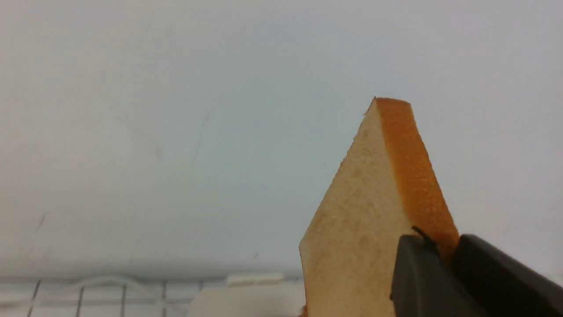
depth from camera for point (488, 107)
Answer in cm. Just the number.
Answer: 51.3
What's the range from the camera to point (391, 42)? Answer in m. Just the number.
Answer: 0.420
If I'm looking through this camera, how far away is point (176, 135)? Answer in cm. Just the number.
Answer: 43.3
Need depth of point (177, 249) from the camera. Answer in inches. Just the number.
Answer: 21.1
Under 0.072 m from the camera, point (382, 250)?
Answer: No.
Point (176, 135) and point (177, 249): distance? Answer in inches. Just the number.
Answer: 7.1
